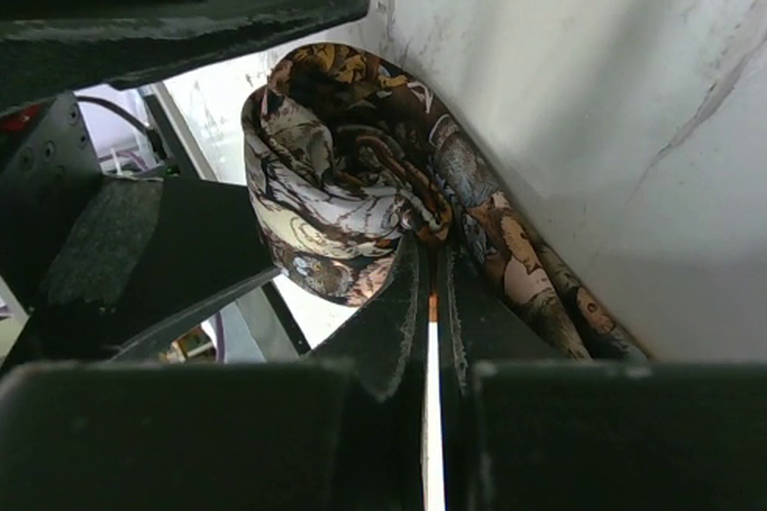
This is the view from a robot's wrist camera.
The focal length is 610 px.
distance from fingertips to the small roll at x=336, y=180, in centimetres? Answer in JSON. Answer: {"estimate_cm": 3.0}
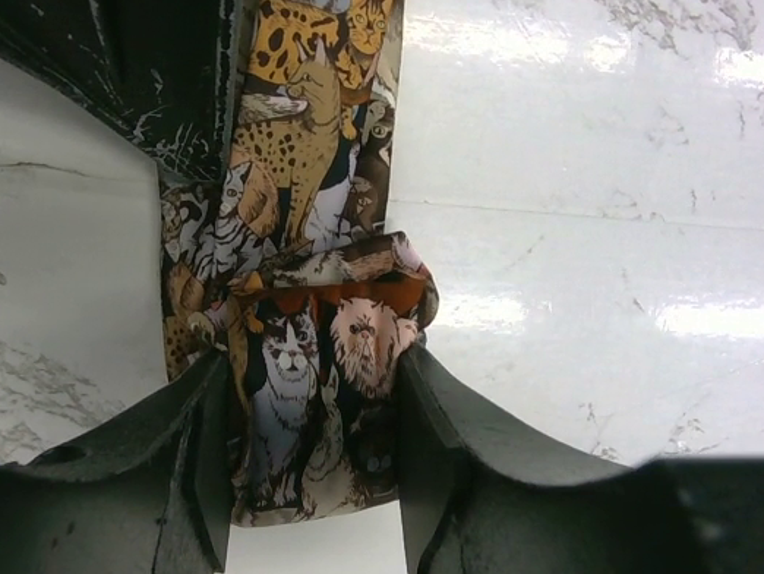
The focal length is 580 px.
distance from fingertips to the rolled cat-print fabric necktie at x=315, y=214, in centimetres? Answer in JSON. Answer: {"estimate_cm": 3.4}
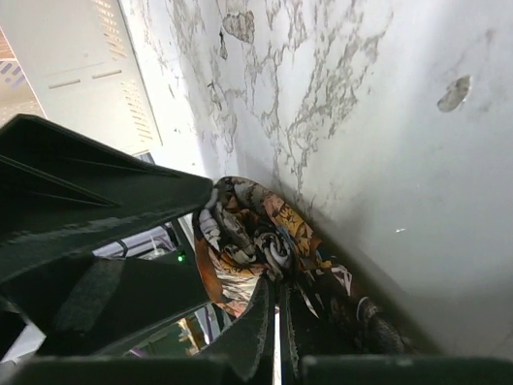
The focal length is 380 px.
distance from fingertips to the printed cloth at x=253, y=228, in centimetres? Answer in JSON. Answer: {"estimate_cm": 2.5}
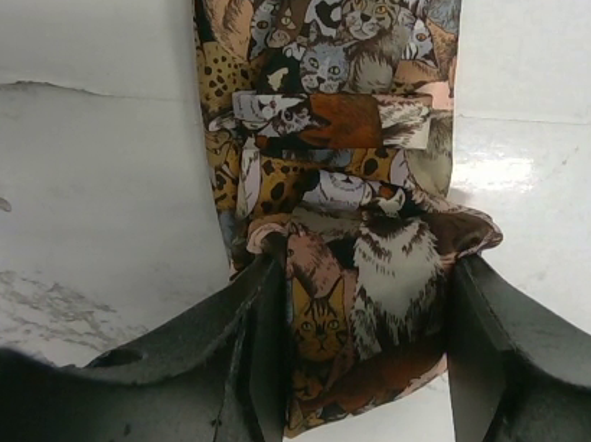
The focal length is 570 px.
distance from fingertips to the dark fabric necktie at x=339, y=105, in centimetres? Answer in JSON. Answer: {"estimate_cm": 4.1}
